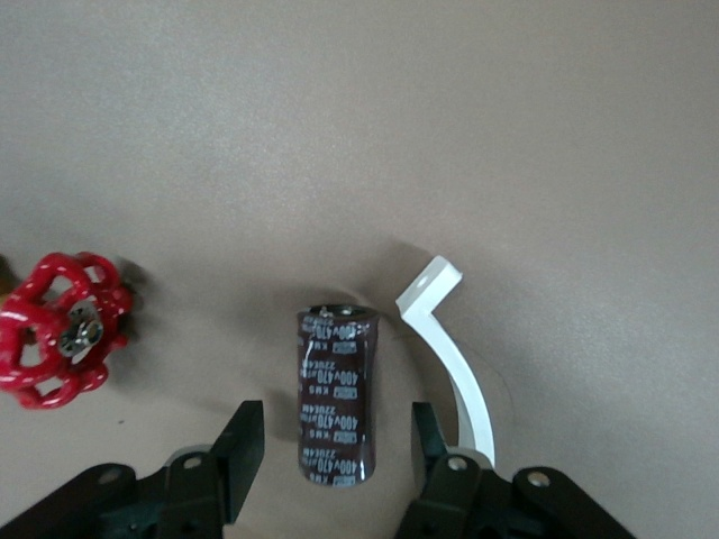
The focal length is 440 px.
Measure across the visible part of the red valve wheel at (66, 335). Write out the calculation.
Actual size ≈ 4.7 cm
Endpoints: (66, 255), (66, 402)
Size in the image = 402 - 255 = 147 px
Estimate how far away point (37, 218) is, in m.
0.162
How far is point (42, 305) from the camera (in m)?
0.127
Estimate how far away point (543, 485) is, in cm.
10.3
